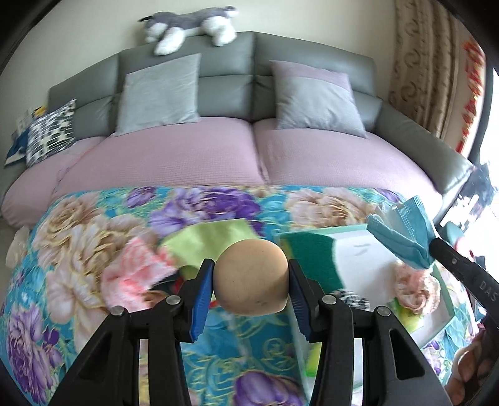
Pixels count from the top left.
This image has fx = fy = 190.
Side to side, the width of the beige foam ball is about 0.044 m.
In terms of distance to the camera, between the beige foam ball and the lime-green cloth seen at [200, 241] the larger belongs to the lime-green cloth.
